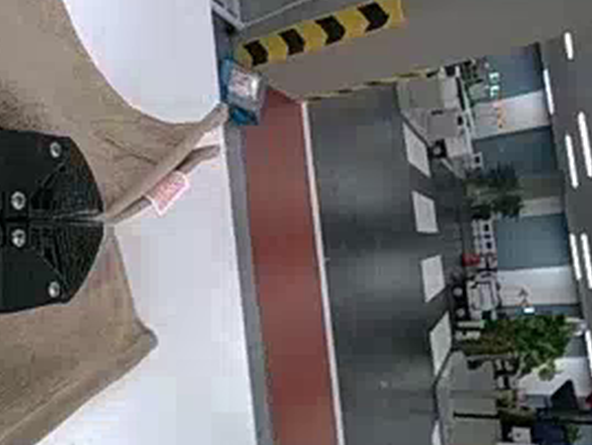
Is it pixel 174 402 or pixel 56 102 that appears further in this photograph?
pixel 174 402

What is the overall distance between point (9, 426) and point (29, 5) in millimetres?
263

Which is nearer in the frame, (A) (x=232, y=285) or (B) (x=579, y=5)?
(A) (x=232, y=285)

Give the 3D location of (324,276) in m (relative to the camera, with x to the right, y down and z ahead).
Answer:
(0.181, 0.354, 3.179)

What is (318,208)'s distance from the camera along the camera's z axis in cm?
323.6

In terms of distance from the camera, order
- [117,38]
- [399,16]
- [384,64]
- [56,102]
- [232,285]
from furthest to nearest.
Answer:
[384,64]
[399,16]
[232,285]
[117,38]
[56,102]

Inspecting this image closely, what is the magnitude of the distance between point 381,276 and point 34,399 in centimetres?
437.3

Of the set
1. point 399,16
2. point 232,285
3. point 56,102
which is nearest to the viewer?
point 56,102

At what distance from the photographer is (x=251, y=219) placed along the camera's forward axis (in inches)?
93.14

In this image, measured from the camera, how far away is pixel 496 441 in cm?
1109.8

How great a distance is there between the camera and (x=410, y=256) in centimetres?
585.7

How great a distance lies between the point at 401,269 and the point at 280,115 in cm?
293.0

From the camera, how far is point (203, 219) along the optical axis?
0.464 meters

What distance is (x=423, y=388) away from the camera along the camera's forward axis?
5494mm

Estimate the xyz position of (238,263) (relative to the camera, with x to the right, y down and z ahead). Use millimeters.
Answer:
(-268, 187, 2199)

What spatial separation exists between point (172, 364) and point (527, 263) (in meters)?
14.943

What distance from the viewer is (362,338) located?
373.1 centimetres

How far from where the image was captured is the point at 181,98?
1.492 feet

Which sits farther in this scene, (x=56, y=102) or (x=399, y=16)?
(x=399, y=16)

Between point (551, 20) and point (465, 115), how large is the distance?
648.9 cm

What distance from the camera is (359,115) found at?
4.587 meters

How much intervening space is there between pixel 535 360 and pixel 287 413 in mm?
6869

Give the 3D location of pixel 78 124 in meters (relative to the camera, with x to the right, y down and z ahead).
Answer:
(-0.157, -0.070, 0.331)
